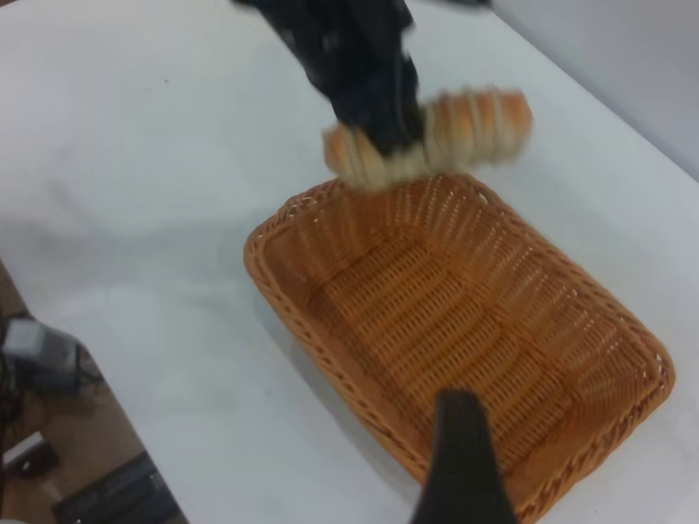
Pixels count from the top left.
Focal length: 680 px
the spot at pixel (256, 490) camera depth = 0.526 metres
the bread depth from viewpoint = 0.409 metres
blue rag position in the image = not visible
